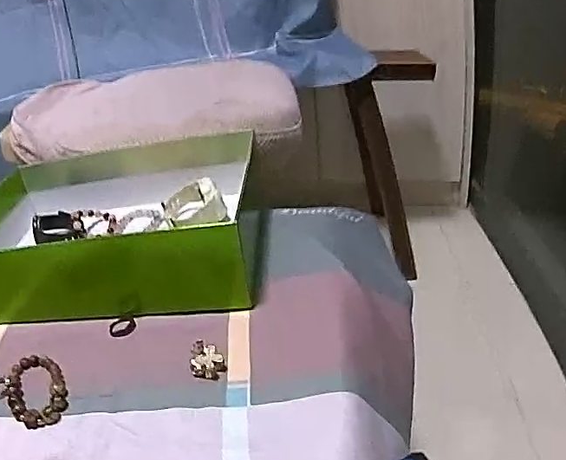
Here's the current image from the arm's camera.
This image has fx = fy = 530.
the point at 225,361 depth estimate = 0.344 m
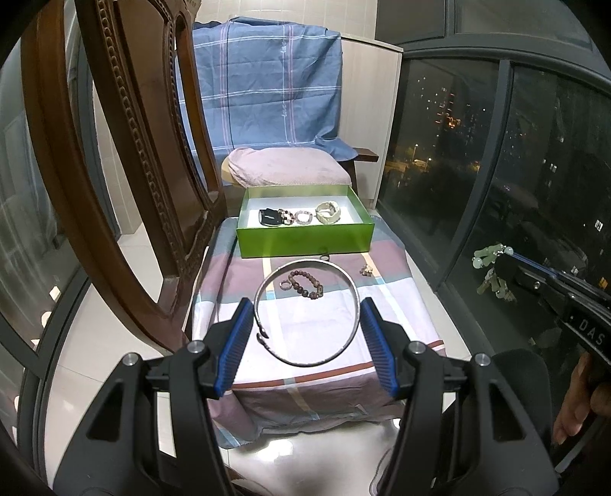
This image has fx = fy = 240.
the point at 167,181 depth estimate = 0.276 m
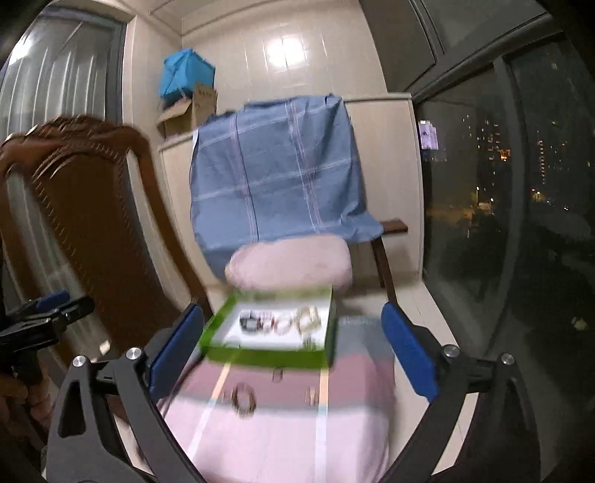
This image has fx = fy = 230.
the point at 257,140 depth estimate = 1.114 m
